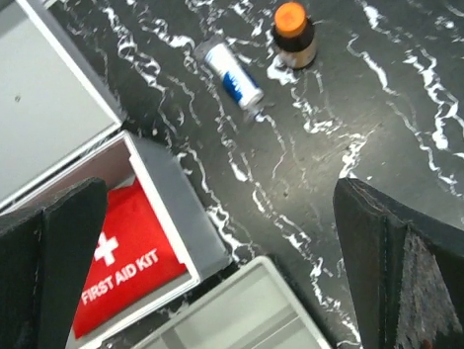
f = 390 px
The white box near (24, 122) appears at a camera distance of 0.387 metres.
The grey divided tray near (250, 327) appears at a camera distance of 0.432 metres.
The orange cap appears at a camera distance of 0.373 metres.
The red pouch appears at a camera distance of 0.430 metres.
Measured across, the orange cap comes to 0.030 metres.
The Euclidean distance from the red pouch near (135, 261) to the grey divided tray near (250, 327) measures 0.148 metres.
